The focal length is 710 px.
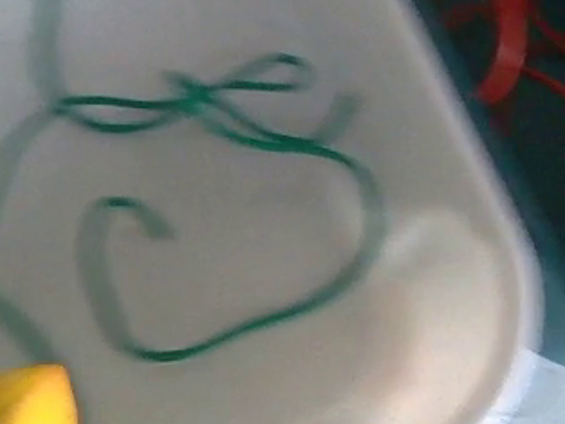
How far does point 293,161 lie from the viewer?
251 millimetres

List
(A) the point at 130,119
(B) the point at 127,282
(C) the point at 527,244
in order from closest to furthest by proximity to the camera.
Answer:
(C) the point at 527,244, (B) the point at 127,282, (A) the point at 130,119

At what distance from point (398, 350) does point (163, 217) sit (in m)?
0.087

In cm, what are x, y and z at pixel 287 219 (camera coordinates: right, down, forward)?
(0.2, 0.2, 24.1)

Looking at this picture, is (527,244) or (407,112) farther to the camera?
(407,112)

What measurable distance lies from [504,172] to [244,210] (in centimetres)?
9.1

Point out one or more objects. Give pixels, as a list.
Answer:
- red cables (511,38)

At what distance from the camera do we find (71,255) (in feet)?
0.748

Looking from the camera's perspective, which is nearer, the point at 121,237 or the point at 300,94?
the point at 121,237

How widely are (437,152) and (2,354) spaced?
139 millimetres

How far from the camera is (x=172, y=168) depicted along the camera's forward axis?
0.799 feet

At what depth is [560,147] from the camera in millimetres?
269

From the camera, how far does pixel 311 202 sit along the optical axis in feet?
0.803

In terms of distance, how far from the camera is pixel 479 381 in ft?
0.559

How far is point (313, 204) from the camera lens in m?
0.245

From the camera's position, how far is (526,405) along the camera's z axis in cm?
23.0

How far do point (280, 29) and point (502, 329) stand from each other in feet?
0.499

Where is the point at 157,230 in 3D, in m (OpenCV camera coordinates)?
(-0.040, 0.005, 0.235)
